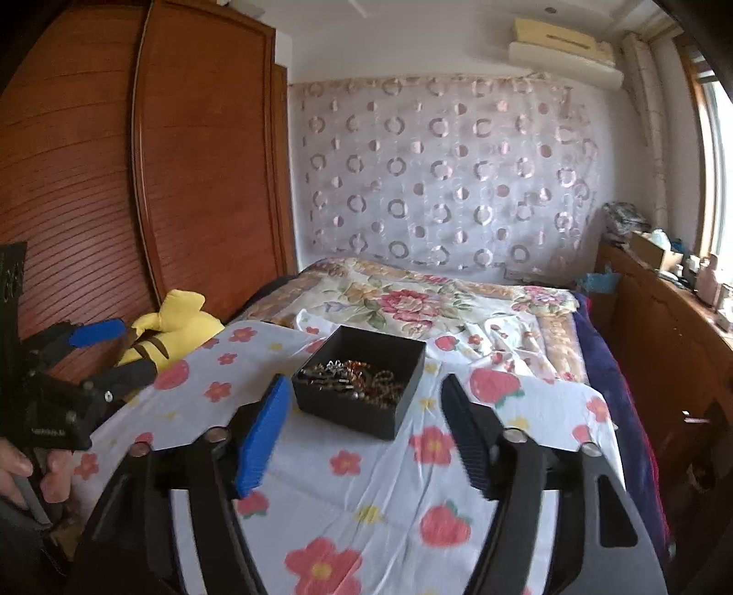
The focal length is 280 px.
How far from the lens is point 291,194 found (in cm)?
223.0

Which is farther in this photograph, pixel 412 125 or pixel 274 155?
pixel 412 125

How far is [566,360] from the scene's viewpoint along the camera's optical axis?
0.76 meters

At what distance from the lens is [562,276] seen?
1.73 meters

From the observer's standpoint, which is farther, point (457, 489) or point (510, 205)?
point (510, 205)

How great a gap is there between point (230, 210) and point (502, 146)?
5.700 feet

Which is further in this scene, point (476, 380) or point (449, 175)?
point (449, 175)

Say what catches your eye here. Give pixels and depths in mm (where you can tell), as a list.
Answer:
- wooden wardrobe [138, 160]
- floral quilt [403, 302]: 1181 mm

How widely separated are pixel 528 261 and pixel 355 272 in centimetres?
133.3

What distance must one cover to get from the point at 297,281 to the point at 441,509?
4.016ft

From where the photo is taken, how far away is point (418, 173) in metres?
1.84

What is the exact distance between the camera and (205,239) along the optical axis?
0.93m

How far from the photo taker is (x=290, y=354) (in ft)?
1.46

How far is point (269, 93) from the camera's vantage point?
100.4 centimetres

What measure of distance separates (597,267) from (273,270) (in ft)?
7.23

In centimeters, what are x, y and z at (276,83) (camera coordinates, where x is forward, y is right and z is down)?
(103.9, -45.0, -113.9)

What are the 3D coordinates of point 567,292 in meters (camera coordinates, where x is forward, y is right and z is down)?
(1.129, 0.994, -0.081)

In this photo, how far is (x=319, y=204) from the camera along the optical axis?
7.242 feet
